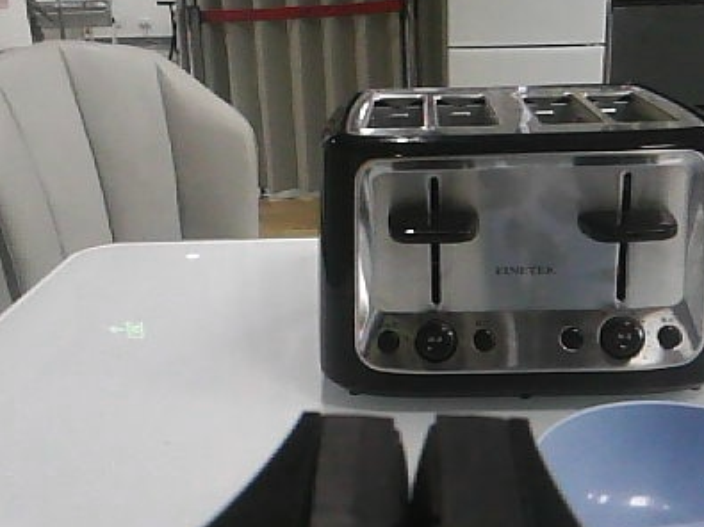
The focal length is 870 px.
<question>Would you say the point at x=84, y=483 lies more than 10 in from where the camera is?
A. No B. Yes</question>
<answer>B.</answer>
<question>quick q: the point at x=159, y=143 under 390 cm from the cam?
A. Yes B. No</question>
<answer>A.</answer>
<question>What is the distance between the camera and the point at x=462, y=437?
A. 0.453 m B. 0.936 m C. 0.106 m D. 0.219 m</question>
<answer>C.</answer>
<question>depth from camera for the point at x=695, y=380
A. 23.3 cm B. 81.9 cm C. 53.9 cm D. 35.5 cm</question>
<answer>C.</answer>
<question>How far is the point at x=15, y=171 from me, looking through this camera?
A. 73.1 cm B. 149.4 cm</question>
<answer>B.</answer>
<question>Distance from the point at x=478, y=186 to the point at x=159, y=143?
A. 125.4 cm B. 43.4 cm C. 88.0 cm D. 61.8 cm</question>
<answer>A.</answer>
